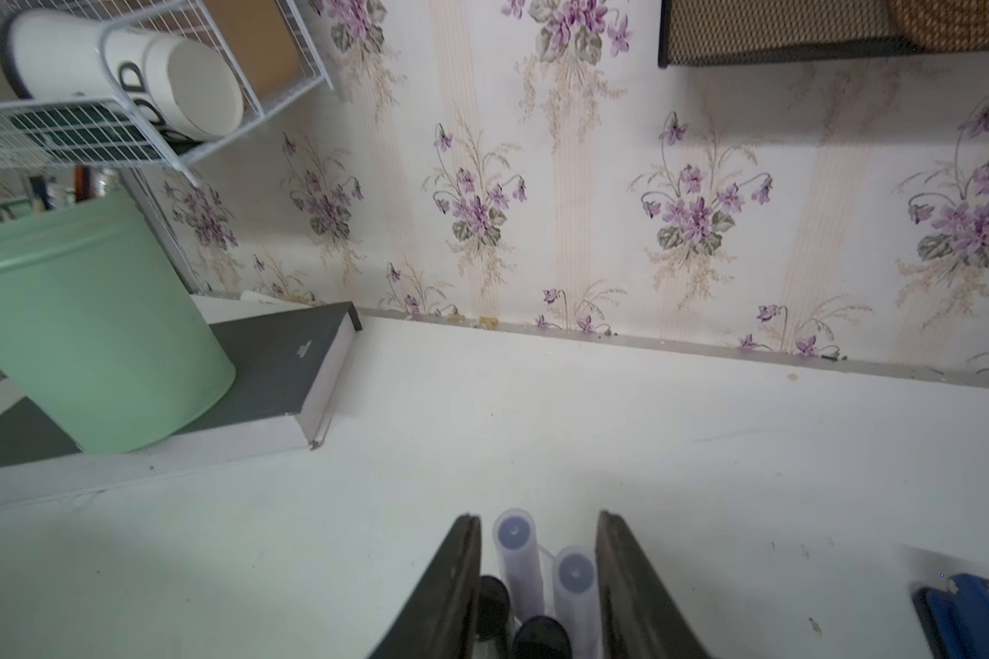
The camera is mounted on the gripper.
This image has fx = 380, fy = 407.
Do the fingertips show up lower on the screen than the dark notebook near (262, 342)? yes
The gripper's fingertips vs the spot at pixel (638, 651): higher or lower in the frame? higher
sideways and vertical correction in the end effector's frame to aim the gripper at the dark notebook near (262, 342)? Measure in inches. 10.9 inches left, 4.1 inches down
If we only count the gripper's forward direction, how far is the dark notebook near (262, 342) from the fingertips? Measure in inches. 10.6 inches
